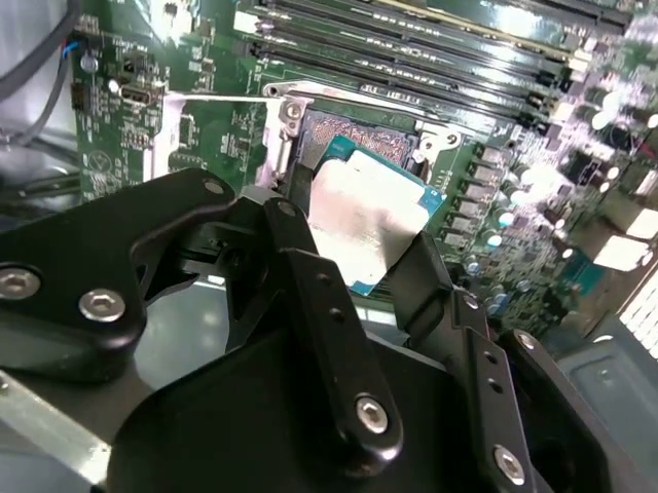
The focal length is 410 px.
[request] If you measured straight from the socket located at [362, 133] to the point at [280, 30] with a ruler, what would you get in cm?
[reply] 6.1cm
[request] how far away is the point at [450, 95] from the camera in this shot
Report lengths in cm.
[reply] 19.9cm
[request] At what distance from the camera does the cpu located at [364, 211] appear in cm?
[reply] 14.7cm
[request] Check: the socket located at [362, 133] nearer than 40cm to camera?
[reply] yes
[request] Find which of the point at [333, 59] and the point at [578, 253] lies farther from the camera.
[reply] the point at [578, 253]
